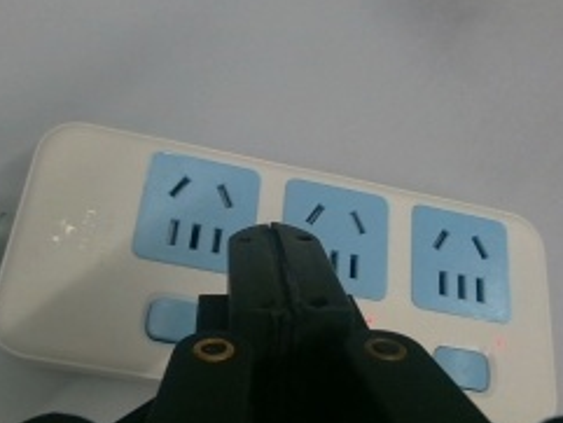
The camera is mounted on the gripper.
### What is the range offset of the spot at pixel <197, 50> behind the spot at pixel <297, 323>?
around 13.3 centimetres

### How far off is the spot at pixel <475, 267> from whoever took this picture?
around 16.8 centimetres

### How far off is the spot at pixel <251, 71> from whoever took this picture?
around 20.7 centimetres

### Camera distance of the spot at pixel <309, 61>?
around 21.7 centimetres

### i need the depth for the spot at pixel <395, 17>
around 23.8 centimetres

